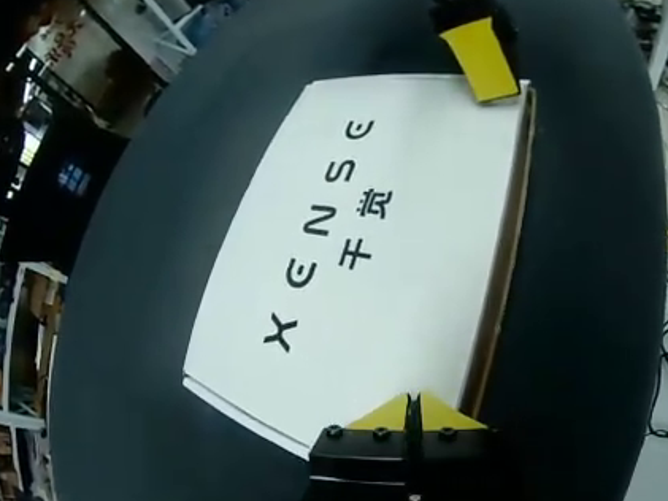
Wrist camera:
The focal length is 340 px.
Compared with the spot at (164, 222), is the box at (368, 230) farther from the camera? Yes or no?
No

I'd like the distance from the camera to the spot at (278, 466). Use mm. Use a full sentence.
From where the picture was taken, the spot at (278, 466) is about 164 mm away.

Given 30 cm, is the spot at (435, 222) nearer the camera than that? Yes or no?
Yes

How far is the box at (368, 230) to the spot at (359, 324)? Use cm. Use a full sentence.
Measured point to point, the box at (368, 230) and the spot at (359, 324) are 4.0 cm apart.

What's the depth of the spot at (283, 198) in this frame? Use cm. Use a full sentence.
The distance from the camera to the spot at (283, 198) is 17.4 cm.

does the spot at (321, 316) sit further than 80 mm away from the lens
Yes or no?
Yes

